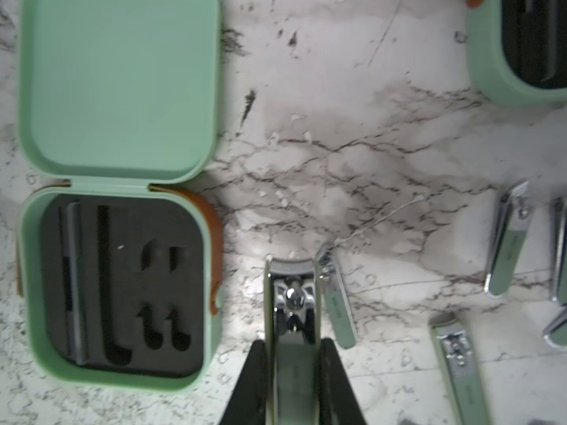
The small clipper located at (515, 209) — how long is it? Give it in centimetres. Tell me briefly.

It's 6.1 centimeters long.

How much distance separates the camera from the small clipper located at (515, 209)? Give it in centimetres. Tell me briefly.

Estimated at 13.3 centimeters.

